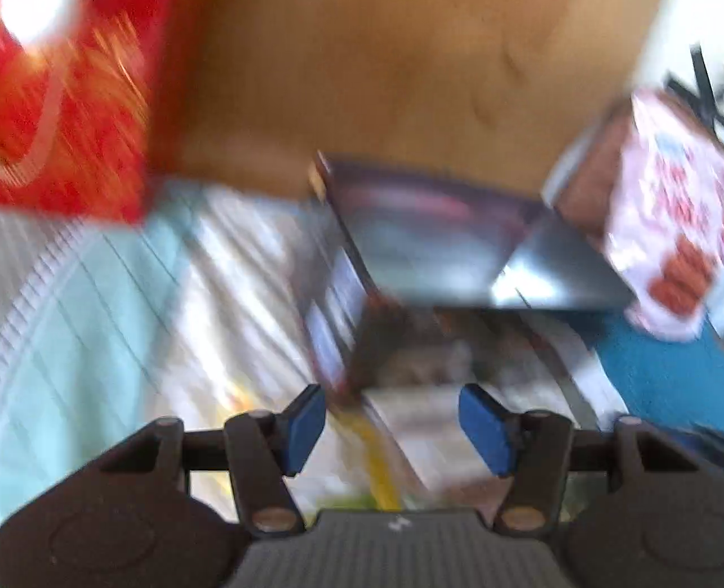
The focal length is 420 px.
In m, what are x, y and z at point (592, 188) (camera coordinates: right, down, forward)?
(0.241, -0.113, 0.385)

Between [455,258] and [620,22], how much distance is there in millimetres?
284

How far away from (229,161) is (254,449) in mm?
318

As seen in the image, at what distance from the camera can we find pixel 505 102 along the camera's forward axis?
0.328 meters

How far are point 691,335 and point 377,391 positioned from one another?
422mm

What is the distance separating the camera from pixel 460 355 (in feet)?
0.635

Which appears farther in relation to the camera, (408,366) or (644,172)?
(644,172)

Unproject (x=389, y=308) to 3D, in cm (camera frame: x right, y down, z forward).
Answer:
(1.1, 0.6, 16.4)

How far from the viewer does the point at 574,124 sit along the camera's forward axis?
342 mm

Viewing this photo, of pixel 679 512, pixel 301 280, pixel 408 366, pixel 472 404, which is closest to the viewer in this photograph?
pixel 679 512

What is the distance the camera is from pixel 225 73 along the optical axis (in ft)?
0.958

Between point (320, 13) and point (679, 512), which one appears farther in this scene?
point (320, 13)

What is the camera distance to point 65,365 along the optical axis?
0.164m

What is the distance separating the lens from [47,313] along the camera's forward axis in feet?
0.584

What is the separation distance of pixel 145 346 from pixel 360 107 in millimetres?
255

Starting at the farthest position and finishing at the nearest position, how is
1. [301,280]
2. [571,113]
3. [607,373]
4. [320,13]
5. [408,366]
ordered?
[571,113], [607,373], [320,13], [301,280], [408,366]

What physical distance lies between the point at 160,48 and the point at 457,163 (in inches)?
11.25

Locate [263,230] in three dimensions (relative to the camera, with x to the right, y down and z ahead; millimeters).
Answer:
(-70, -45, 292)

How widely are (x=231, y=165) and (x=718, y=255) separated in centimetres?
50.5

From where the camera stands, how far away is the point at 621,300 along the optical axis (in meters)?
0.225

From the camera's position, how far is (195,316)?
8.62 inches

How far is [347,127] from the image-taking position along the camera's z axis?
346 millimetres

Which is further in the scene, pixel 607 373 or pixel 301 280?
pixel 607 373
